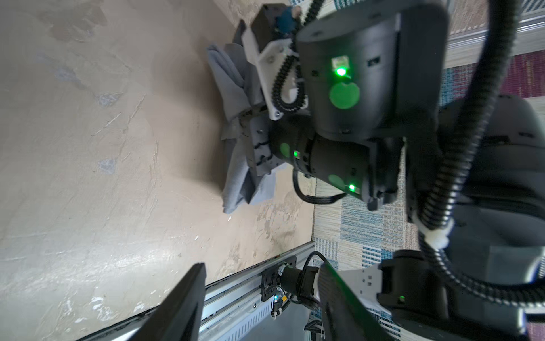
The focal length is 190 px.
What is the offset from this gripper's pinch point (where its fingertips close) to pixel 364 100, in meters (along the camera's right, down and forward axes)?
(0.057, -0.084, 0.010)

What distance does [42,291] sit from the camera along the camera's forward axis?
0.183 metres

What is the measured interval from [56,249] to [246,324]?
0.407 m

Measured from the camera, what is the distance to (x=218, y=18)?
13.81 inches

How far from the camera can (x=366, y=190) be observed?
0.467 feet

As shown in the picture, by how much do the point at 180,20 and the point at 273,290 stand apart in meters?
0.601

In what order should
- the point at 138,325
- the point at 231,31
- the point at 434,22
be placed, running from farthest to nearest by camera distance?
the point at 231,31 > the point at 138,325 > the point at 434,22

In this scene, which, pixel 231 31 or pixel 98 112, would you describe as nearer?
pixel 98 112

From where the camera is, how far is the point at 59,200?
0.624 feet

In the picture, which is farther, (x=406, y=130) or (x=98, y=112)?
(x=98, y=112)

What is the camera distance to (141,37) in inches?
9.73

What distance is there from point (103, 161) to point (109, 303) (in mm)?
159

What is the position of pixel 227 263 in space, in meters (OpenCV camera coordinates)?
(-0.070, 0.188, 0.387)

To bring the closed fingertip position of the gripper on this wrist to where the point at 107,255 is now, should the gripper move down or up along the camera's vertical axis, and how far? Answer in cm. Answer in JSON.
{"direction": "down", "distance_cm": 4.9}

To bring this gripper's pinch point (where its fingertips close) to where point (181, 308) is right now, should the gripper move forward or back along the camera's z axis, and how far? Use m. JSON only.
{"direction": "back", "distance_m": 0.026}

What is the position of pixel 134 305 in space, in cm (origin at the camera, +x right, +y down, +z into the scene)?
(-16.6, 17.3, 24.9)

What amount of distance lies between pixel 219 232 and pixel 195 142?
166 mm

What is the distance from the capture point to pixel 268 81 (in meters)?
0.188

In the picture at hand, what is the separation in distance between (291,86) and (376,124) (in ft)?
0.314

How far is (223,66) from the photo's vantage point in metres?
0.322

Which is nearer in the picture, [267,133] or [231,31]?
[267,133]

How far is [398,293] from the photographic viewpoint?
0.898 ft

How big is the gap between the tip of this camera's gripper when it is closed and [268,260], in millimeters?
472

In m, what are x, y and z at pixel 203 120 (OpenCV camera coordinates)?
(-0.099, -0.071, 0.328)

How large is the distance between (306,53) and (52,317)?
318mm

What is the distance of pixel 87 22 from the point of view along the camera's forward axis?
203mm

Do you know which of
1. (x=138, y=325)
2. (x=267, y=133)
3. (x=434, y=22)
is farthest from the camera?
(x=138, y=325)
